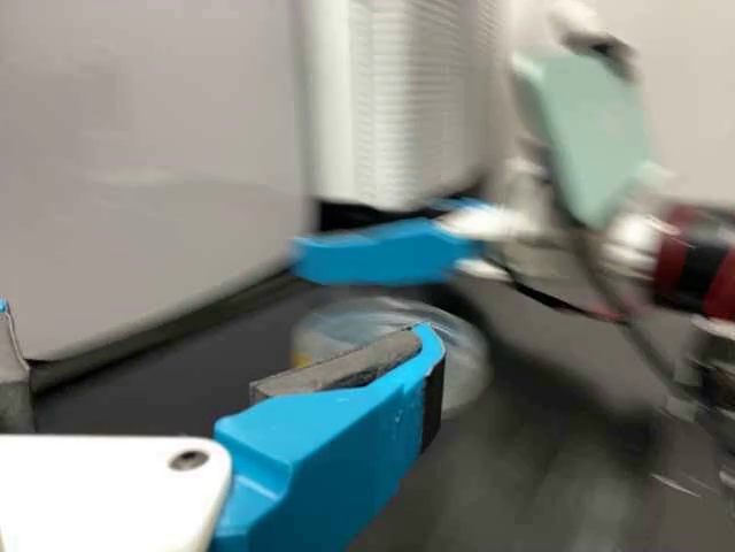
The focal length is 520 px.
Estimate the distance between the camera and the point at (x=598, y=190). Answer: ~23.7 centimetres
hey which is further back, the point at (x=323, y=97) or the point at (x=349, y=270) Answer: the point at (x=323, y=97)
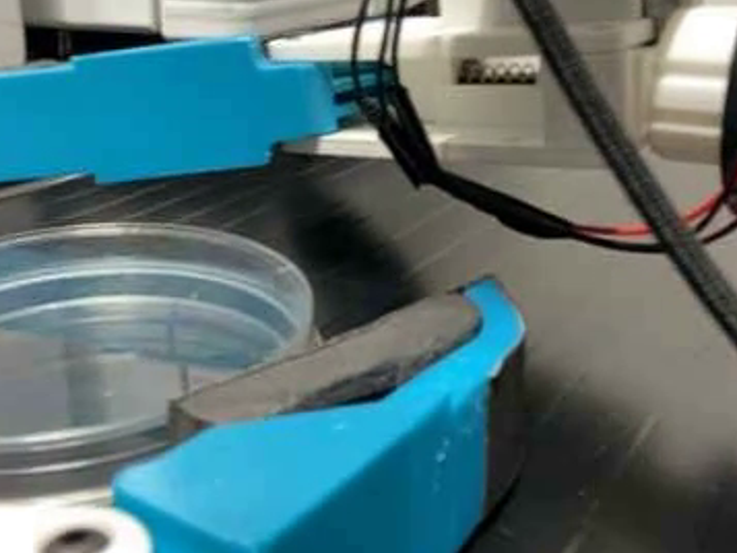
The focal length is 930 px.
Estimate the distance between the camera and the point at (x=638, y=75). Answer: ~19.7 centimetres
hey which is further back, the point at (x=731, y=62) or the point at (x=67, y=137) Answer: the point at (x=67, y=137)
